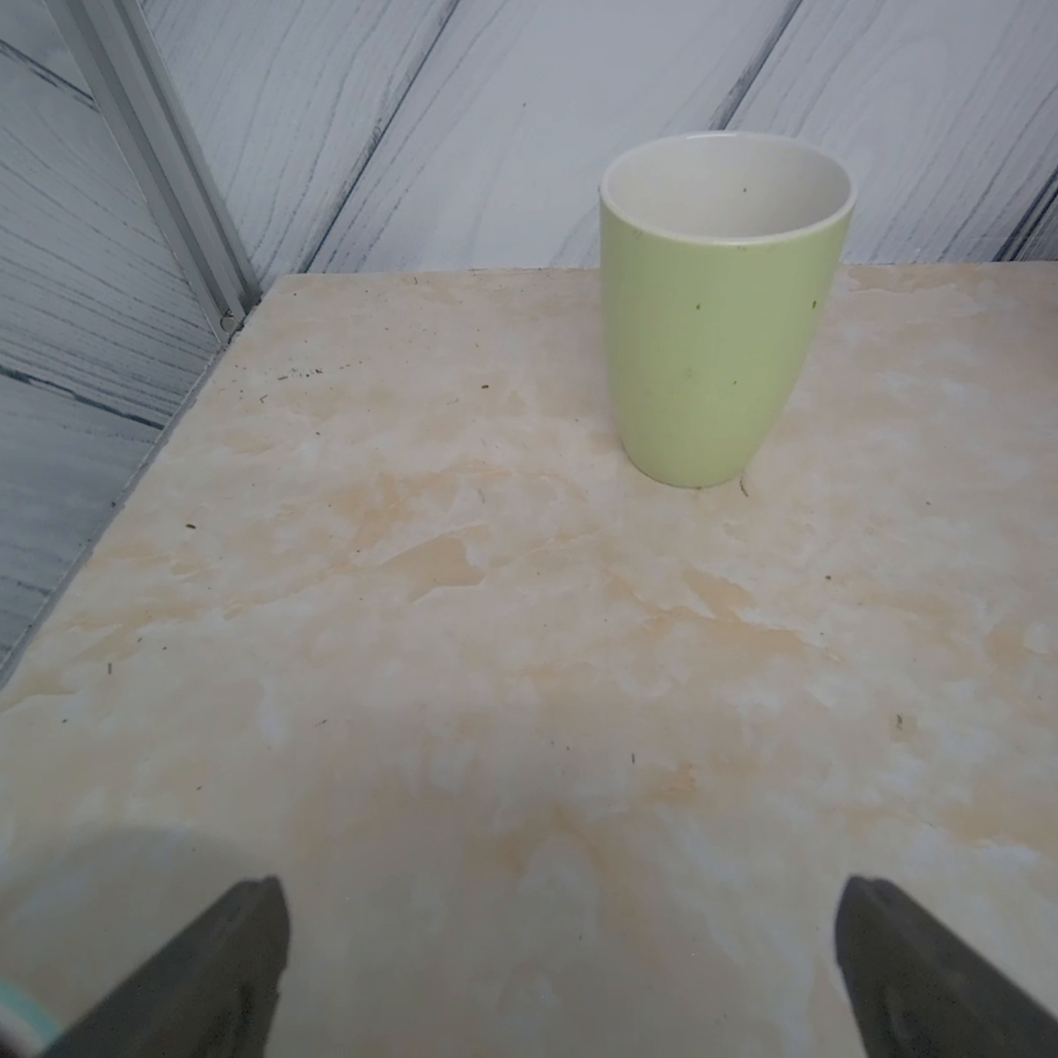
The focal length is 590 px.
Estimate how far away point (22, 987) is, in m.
0.153
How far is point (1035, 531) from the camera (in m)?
0.224
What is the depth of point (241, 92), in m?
0.327
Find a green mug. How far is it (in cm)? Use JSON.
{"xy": [726, 211], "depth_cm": 21.5}
